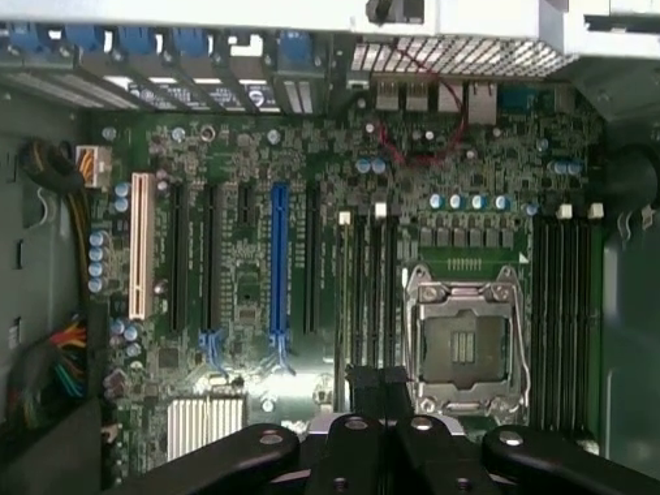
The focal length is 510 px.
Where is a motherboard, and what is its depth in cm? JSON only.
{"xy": [274, 254], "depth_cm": 31.2}
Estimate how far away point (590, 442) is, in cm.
31.7
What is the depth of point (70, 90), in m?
0.252
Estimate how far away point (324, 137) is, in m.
0.323
